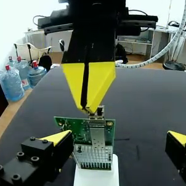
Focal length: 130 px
estimated 3D distance, the stand located at (94, 183) to the end board located at (85, 130) (inches): 5
measured depth of the point at (112, 141) (inches): 6
the stand located at (94, 183) z distance from camera (inches): 8
real distance the point at (31, 57) to the point at (89, 85) (inches): 80
the end board located at (85, 130) camera distance (inches): 6
distance from camera to the point at (154, 101) (inches): 15
